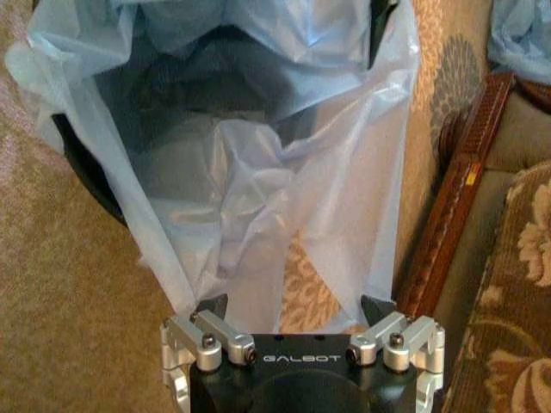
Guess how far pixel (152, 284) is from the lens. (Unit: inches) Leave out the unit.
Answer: 17.5
